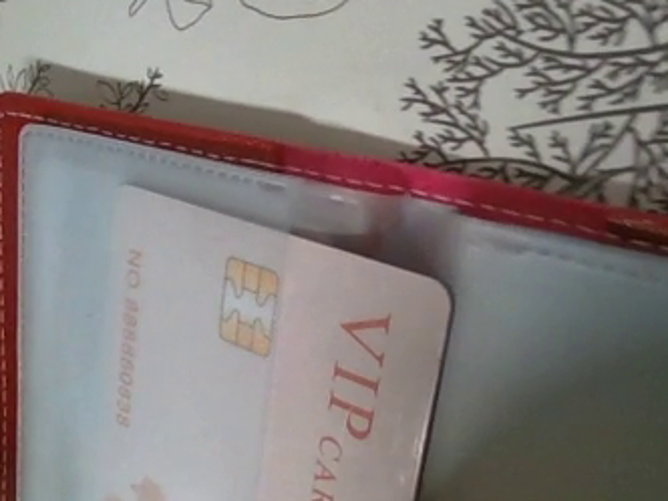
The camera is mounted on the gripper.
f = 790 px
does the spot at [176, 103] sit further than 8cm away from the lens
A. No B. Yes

B

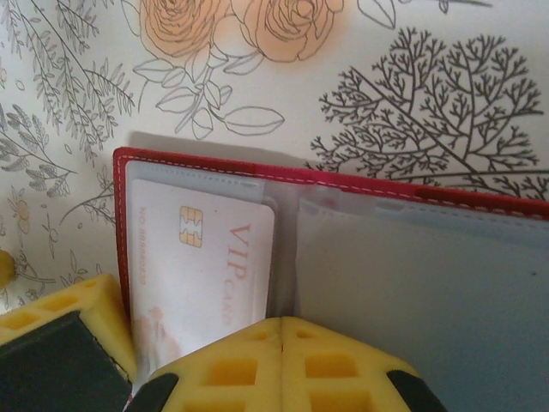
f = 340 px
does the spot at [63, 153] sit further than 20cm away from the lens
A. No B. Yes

A

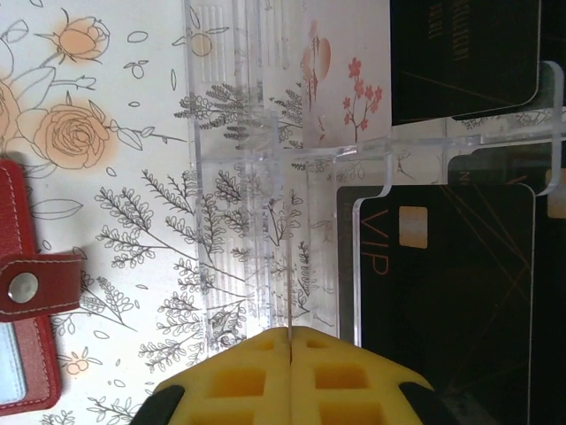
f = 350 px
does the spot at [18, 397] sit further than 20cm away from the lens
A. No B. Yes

A

